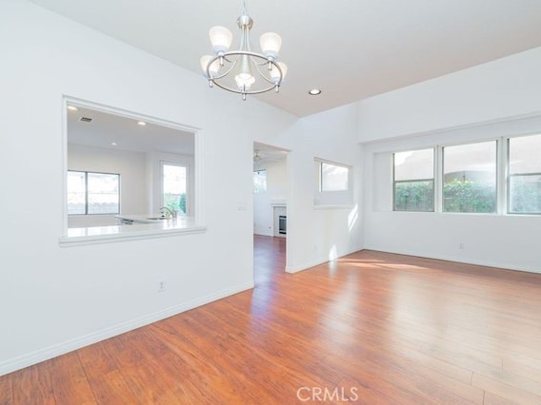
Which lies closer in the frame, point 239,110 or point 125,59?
point 125,59

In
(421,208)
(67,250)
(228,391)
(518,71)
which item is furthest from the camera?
(421,208)

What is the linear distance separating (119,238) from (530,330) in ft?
12.9

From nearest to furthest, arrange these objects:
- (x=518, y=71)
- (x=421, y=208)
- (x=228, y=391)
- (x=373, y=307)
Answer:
(x=228, y=391), (x=373, y=307), (x=518, y=71), (x=421, y=208)

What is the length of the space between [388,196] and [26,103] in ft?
21.0

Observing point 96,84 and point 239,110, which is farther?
point 239,110

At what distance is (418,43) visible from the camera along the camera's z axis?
7.55 ft

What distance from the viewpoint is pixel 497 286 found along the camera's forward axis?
3608mm

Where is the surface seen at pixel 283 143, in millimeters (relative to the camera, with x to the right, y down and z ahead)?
(205, -943, 4067)

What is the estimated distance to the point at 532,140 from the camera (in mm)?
4469

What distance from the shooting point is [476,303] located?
3.02m

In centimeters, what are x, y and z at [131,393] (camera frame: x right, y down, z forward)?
(-88, 122, 166)

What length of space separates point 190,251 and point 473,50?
3501mm

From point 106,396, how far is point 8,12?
270 centimetres

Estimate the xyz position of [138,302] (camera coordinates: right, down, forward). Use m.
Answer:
(-1.28, 0.98, 2.52)

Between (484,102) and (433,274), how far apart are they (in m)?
3.16

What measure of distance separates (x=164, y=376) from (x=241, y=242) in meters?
1.84

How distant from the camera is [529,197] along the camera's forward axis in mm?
4508

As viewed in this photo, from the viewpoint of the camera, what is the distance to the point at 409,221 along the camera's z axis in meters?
5.78

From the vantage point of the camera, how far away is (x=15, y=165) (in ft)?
6.19

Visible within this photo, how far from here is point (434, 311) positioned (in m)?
2.82

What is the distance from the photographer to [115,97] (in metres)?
2.36
